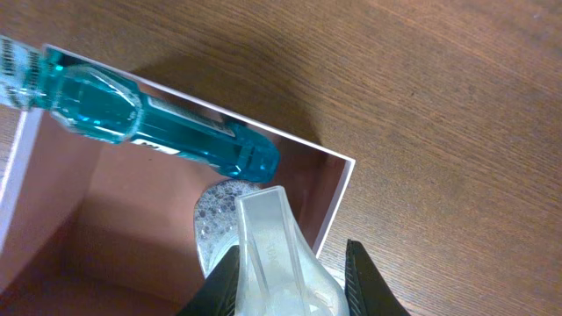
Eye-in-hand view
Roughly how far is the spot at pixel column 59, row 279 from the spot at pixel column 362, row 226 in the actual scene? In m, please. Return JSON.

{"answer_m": 0.279}

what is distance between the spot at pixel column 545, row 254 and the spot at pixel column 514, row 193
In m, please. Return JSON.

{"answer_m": 0.076}

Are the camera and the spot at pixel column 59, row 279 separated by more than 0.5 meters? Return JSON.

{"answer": false}

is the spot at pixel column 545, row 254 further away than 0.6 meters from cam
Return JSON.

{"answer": false}

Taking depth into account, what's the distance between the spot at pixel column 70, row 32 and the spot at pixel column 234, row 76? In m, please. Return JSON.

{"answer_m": 0.146}

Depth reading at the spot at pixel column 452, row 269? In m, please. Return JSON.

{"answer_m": 0.289}

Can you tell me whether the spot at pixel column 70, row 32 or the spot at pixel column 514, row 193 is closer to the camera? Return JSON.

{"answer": "spot at pixel column 70, row 32"}

